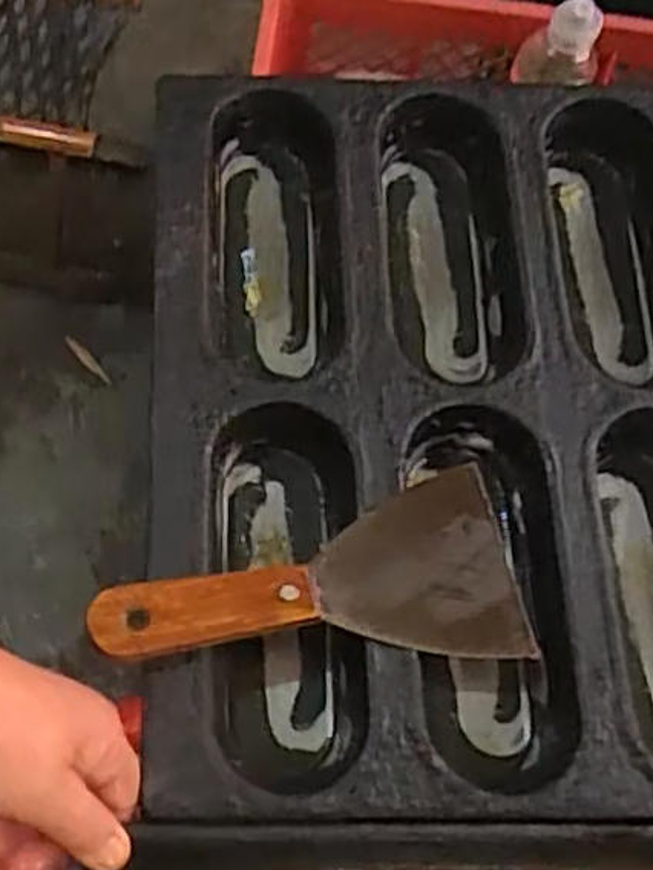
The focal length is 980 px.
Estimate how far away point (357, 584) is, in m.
0.432
